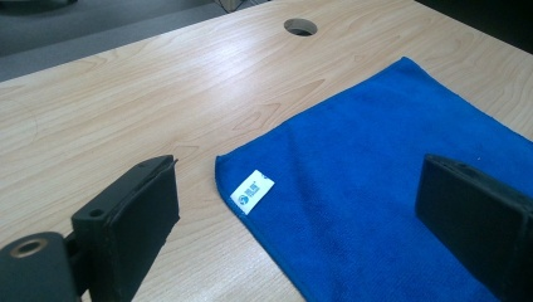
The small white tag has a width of 0.7 inches.
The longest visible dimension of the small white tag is 1.3 inches.
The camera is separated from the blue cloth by 8.2 inches.
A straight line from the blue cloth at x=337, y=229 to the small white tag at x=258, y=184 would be 2.8 inches long.
